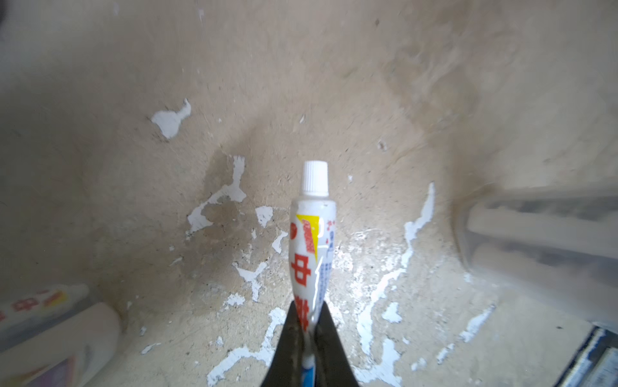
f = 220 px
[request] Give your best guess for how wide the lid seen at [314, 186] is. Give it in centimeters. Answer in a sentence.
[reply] The lid seen at [314, 186] measures 1.0 cm across.
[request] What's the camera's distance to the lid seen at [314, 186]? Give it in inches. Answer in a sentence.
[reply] The lid seen at [314, 186] sits 3.4 in from the camera.
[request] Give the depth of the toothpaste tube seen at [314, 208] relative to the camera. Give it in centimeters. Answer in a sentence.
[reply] The range from the camera to the toothpaste tube seen at [314, 208] is 8.2 cm.
